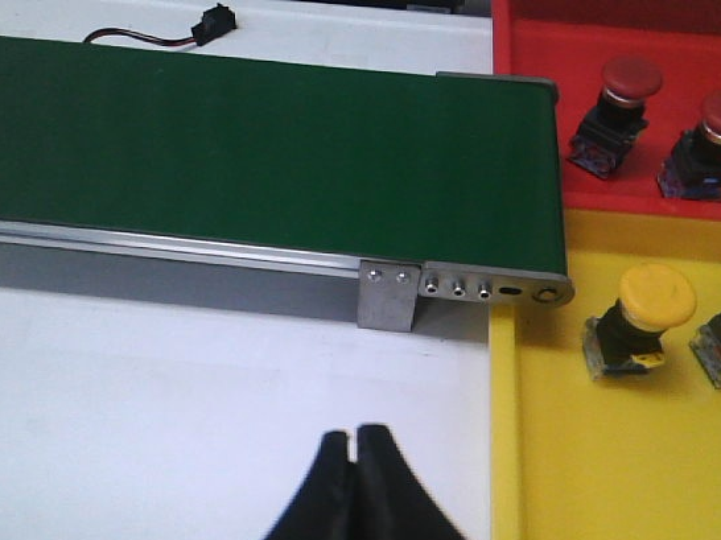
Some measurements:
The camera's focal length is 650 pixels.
Input: If the wrist camera were remounted upside down, on which side of the gripper would the red button at 634,78 show up in its photos, right or left?
Output: left
Input: After a vertical cut through the gripper's center, which piece, right or left, should I keep to get rid of the red button at 634,78?
Output: left
